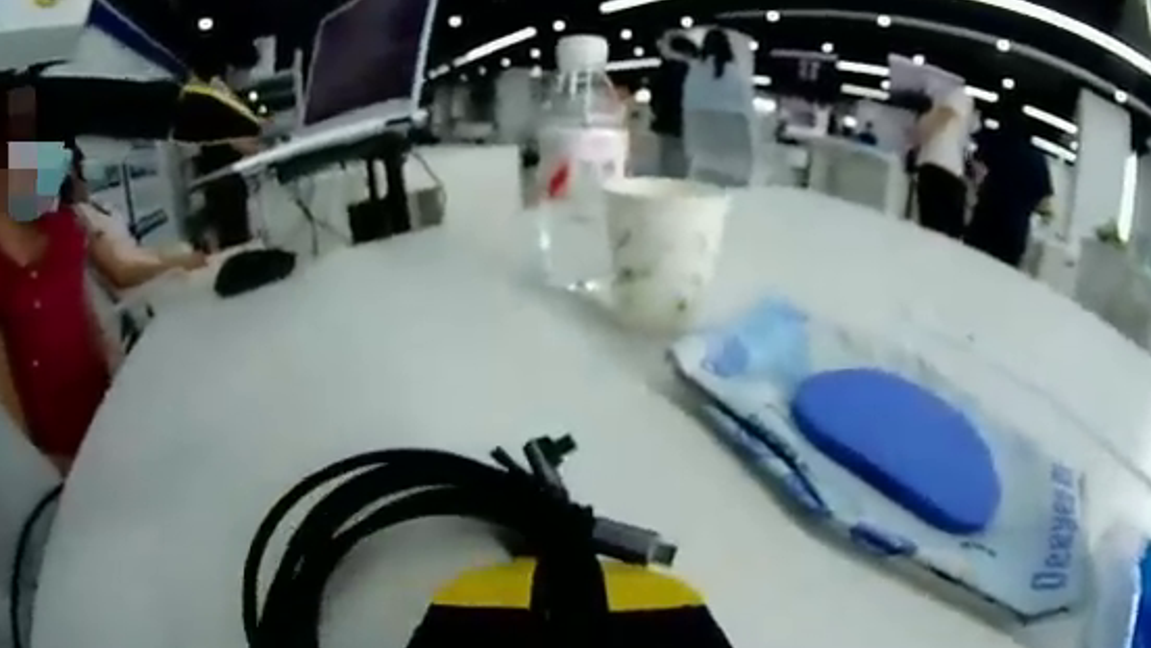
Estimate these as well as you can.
### What's the length of the vector from the white strip near (501, 44) to the cup near (668, 223)? (in feet) Tell me briefly.
roughly 18.0 ft

### Jaw opening for the cup? (in feet) Tell me briefly.
0.2 ft

### Is the white strip near (501, 44) or is the cup the farther one from the camera? Answer in a sentence.
The more distant is the white strip.

